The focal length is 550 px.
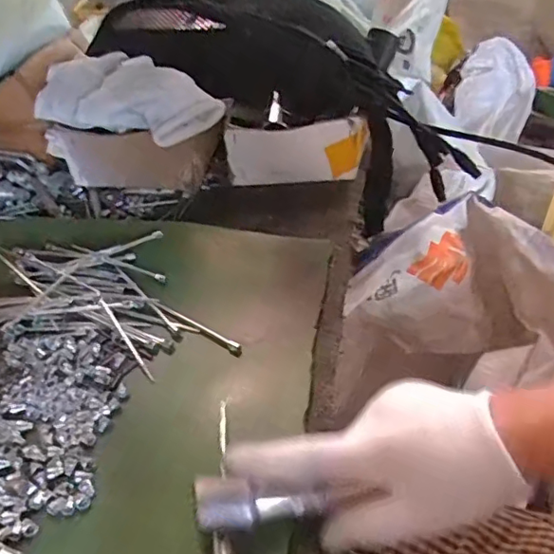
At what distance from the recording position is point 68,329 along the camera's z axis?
410 mm

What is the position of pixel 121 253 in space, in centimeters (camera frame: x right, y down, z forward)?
(-13.0, -1.9, 46.1)

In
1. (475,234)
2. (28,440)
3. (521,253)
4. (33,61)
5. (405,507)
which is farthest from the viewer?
(475,234)

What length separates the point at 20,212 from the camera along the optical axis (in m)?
0.526

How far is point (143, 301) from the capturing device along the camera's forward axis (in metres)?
0.423

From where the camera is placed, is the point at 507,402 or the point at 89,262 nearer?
the point at 507,402

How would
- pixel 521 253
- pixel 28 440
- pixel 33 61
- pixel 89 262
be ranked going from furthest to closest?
pixel 521 253 → pixel 33 61 → pixel 89 262 → pixel 28 440

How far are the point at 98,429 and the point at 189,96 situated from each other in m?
0.286

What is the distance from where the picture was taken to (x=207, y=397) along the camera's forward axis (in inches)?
23.50

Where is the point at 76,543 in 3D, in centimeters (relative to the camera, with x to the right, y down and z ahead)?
(-11.2, 14.8, 30.7)

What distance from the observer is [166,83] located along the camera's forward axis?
0.481 m

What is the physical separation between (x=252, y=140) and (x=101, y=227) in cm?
15.8

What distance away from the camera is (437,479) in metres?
0.285

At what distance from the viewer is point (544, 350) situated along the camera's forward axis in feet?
1.937

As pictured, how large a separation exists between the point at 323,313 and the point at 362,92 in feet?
0.681

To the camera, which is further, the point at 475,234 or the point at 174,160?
the point at 475,234

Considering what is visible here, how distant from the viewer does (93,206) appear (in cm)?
52.6

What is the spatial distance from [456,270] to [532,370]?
134 mm

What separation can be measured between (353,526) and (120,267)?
10.59 inches

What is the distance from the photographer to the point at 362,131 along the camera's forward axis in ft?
1.642

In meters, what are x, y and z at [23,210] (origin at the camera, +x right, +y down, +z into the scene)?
(-0.243, -0.064, 0.528)

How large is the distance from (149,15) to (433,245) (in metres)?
0.372

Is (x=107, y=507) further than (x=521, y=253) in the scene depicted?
No
